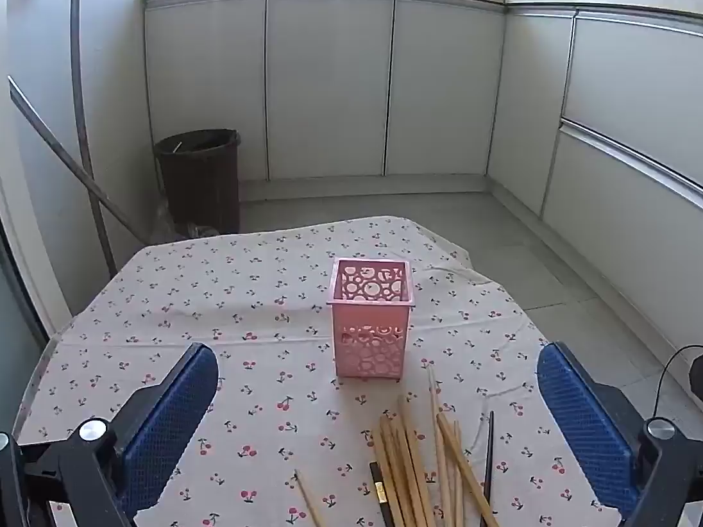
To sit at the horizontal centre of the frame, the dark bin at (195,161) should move right.
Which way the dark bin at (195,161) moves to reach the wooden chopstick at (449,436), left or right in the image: right.
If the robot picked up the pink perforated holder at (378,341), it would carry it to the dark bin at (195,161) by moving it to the left in the frame.
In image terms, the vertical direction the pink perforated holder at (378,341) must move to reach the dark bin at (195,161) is up.
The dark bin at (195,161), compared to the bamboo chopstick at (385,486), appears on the left side in the image.
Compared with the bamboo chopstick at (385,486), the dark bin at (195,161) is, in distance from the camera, farther.
